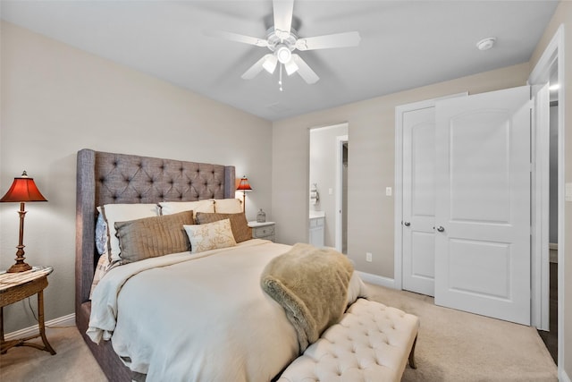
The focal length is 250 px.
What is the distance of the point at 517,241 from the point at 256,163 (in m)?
3.23

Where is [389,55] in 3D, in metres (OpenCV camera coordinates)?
(0.95, -1.24, 2.25)

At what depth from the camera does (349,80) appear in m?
2.74

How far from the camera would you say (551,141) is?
3727 mm

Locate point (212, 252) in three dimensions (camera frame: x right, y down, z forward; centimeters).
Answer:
(-61, 51, 205)

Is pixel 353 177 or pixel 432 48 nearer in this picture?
pixel 432 48

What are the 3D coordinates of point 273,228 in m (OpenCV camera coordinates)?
(-0.19, 0.58, 3.80)

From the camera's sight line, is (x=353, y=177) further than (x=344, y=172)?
No

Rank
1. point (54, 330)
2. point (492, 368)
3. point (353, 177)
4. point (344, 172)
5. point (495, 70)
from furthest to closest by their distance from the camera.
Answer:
point (344, 172) > point (353, 177) > point (495, 70) > point (54, 330) > point (492, 368)

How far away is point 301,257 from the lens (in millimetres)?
1674

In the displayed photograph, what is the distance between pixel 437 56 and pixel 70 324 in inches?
160

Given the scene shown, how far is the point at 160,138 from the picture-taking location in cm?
274

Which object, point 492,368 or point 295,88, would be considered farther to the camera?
point 295,88

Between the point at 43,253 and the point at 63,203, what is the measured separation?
42cm

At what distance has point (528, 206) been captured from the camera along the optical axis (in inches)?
86.7

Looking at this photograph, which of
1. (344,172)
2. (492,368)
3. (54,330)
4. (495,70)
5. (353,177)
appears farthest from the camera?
(344,172)

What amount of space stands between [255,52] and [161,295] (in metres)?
2.03

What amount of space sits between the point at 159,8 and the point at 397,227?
10.3 feet

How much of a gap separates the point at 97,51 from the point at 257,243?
2.28 metres

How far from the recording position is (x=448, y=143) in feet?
8.41

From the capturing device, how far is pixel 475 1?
1626 millimetres

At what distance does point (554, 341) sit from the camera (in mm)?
1988

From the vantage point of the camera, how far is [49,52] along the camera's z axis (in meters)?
2.03
